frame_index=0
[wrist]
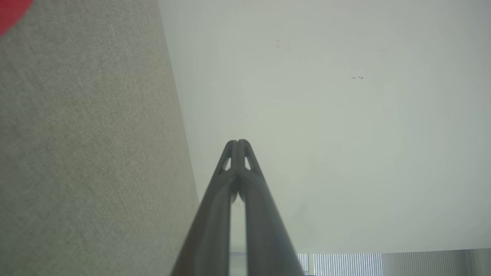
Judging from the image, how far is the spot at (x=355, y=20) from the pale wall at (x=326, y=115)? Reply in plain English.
About 11.5 in apart.

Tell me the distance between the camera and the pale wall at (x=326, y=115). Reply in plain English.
Depth: 25.7 in.

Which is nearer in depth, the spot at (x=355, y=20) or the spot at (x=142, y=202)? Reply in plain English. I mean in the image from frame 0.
The closer one is the spot at (x=142, y=202).

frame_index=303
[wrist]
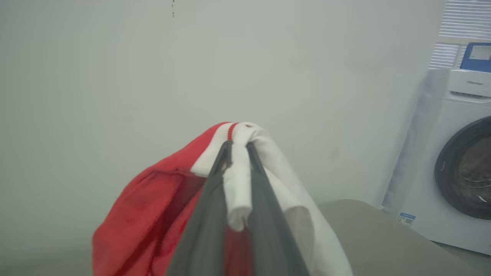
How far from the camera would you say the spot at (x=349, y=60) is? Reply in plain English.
Approximately 25.4 in.

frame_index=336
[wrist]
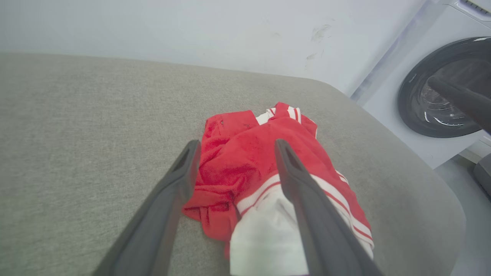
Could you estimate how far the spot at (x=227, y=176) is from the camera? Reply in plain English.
Roughly 6.4 in.

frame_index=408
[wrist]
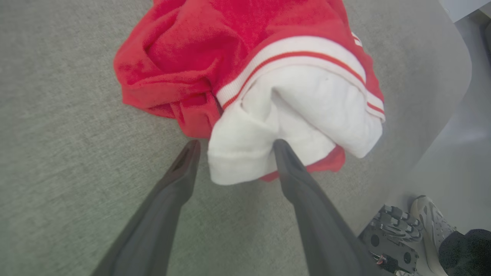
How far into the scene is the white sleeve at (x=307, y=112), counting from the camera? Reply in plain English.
The white sleeve at (x=307, y=112) sits about 4.0 in away.

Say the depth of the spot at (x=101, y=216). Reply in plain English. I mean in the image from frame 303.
The camera is 18.9 in from the spot at (x=101, y=216).

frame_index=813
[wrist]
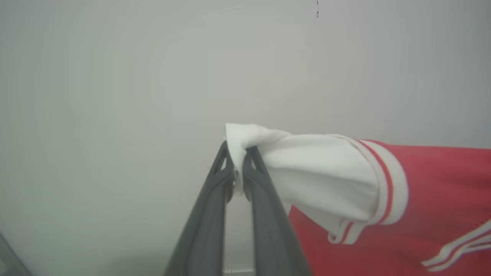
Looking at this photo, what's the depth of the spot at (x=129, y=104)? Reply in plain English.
I'd say 15.8 in.

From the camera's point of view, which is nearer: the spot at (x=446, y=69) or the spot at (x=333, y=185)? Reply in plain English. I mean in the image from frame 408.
The closer one is the spot at (x=333, y=185).

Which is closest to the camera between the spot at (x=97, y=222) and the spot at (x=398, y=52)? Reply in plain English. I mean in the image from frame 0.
That would be the spot at (x=97, y=222).

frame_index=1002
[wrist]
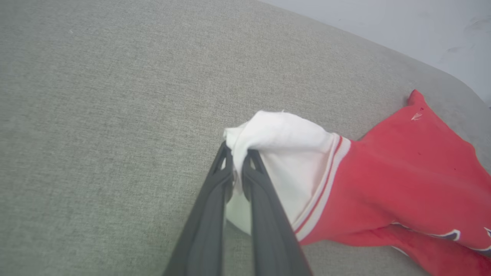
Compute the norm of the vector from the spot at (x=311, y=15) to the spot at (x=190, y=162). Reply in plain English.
Best guess: 23.1 in.

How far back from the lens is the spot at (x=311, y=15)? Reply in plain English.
Estimated at 21.5 in.

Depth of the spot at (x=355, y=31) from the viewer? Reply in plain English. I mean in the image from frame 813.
13.5 in, roughly.

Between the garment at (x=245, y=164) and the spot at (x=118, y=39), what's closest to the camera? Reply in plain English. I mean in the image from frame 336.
Should be the garment at (x=245, y=164).

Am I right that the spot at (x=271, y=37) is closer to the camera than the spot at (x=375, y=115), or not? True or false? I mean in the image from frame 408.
True

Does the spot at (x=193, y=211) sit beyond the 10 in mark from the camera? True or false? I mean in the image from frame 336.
False

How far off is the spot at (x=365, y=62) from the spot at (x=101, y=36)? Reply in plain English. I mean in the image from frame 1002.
~15.3 in

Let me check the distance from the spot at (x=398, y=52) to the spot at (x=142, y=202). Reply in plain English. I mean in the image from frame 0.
Around 29.0 in, point to point.

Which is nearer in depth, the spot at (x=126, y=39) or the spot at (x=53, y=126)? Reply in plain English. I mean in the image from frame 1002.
That's the spot at (x=53, y=126).

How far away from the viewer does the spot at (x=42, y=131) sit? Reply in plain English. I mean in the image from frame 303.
Looks like 15.3 in.

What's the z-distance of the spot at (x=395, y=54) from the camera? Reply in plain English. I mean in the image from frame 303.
Estimated at 27.1 in.

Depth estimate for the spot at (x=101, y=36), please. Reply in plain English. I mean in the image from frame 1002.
Roughly 7.9 in.

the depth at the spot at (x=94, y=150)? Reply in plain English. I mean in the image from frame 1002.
The camera is 5.6 in from the spot at (x=94, y=150).

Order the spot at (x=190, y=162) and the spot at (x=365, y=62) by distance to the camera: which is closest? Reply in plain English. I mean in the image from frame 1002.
Looks like the spot at (x=190, y=162).

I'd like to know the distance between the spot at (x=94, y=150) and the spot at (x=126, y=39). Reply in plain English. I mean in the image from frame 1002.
Around 5.3 in.

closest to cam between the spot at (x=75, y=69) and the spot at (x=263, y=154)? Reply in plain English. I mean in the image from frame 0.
I'd say the spot at (x=75, y=69).

